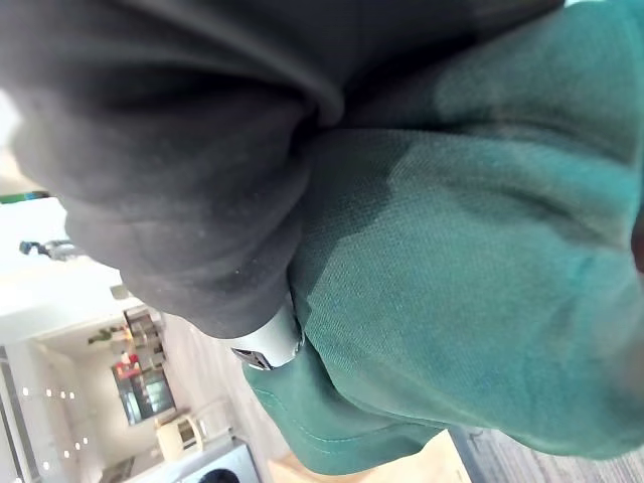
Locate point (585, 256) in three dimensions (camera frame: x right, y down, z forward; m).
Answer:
(0.059, 0.001, 0.066)

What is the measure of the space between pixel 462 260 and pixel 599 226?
0.095 ft

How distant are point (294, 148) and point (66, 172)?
0.042 m

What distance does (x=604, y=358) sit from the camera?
0.071 meters

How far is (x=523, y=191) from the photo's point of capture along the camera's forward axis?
66 millimetres

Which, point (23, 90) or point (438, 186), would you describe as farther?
point (438, 186)

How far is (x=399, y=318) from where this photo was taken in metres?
0.079

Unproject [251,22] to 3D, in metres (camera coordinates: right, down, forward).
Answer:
(-0.009, -0.034, 0.044)

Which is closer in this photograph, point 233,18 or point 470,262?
point 233,18

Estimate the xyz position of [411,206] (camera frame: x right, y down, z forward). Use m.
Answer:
(0.022, -0.011, 0.069)

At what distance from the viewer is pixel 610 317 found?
2.68 inches

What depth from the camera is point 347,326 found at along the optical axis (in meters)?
0.086

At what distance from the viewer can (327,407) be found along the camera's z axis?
116mm

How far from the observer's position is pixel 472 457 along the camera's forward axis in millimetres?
705

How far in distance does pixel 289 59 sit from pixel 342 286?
0.171 feet

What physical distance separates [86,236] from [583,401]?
0.120 metres

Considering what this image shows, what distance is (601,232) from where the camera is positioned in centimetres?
6.6

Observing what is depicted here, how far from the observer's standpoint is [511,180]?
2.57 inches

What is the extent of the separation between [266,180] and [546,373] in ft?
0.272

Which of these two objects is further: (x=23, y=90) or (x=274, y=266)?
(x=274, y=266)
